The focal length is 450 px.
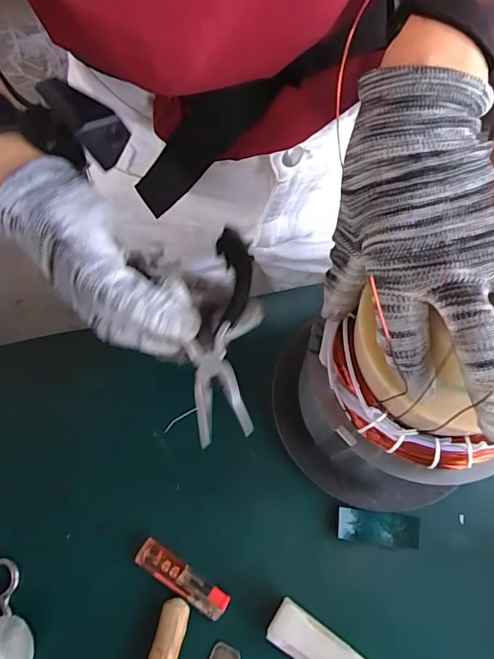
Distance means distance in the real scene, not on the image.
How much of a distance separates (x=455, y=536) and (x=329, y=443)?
0.145m

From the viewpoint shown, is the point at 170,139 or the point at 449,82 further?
the point at 170,139

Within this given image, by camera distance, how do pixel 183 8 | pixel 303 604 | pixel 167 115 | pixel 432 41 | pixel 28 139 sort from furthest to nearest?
pixel 303 604 → pixel 167 115 → pixel 28 139 → pixel 432 41 → pixel 183 8

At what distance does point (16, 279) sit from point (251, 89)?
41.71 inches

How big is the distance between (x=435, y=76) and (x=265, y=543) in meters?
0.366

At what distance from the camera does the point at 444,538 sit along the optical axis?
0.398 meters

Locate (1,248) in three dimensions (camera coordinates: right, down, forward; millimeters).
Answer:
(-632, -210, 1162)

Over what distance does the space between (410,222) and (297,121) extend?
135 mm

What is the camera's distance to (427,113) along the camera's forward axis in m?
0.204

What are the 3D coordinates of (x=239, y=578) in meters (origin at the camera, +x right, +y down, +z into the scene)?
(-0.007, 0.214, 0.387)

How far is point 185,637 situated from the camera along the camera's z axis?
1.204ft

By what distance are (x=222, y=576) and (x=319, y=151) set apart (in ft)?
1.170

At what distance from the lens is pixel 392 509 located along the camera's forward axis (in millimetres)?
394

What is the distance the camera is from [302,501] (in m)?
0.404

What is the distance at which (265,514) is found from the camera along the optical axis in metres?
0.405

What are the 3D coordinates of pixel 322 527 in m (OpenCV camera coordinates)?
(0.066, 0.174, 0.396)

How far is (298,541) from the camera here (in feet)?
1.295

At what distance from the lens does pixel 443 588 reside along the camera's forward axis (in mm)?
384

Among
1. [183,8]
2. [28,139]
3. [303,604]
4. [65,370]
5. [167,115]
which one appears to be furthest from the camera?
[65,370]

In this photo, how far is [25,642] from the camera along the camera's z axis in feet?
1.136

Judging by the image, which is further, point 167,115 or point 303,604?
point 303,604

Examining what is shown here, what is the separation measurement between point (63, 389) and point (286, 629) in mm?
293

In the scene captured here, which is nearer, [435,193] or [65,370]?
[435,193]
